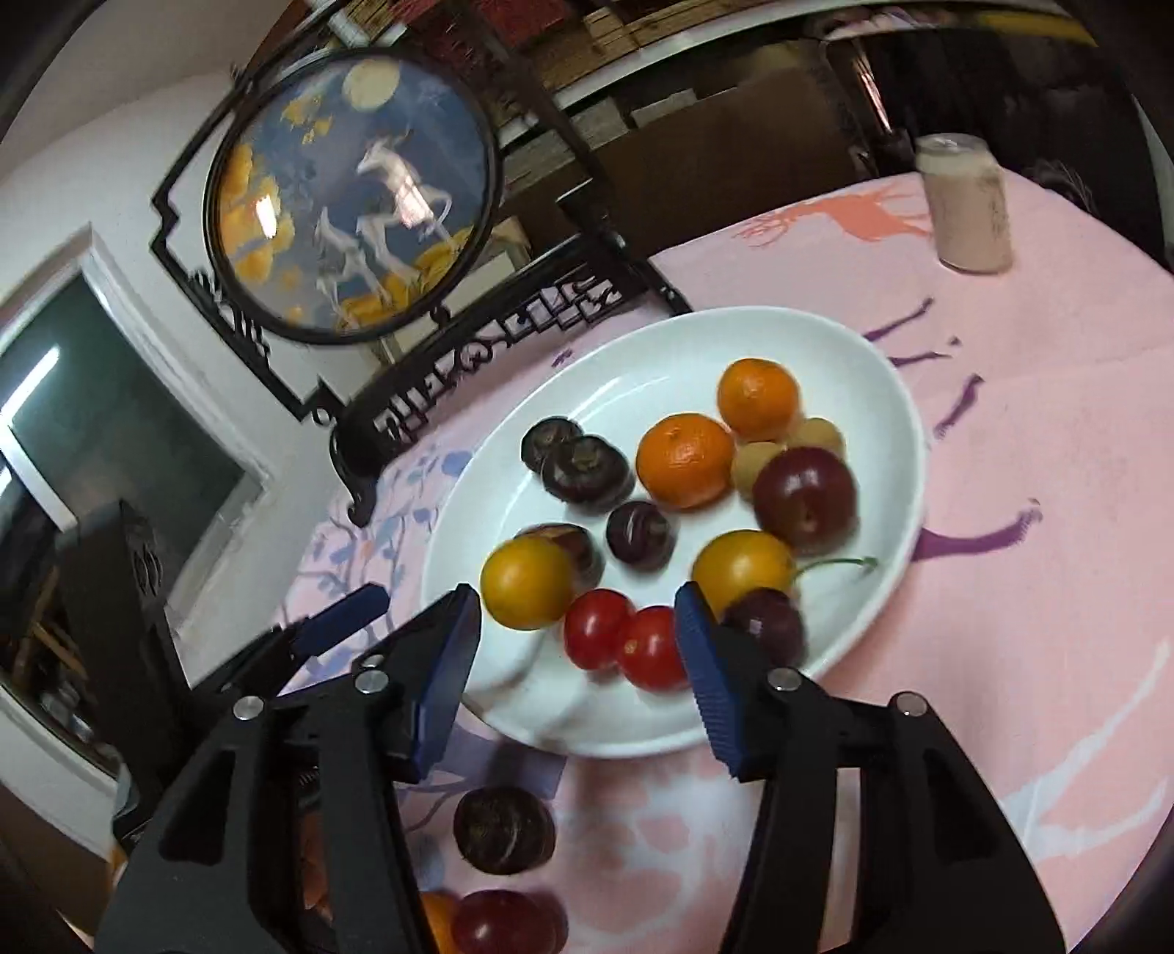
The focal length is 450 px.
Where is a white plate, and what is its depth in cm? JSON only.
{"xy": [662, 369], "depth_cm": 28.1}
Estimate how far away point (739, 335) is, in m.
0.246
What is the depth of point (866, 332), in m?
0.220
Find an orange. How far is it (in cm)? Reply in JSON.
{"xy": [687, 455], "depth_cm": 18.8}
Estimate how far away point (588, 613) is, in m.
0.163
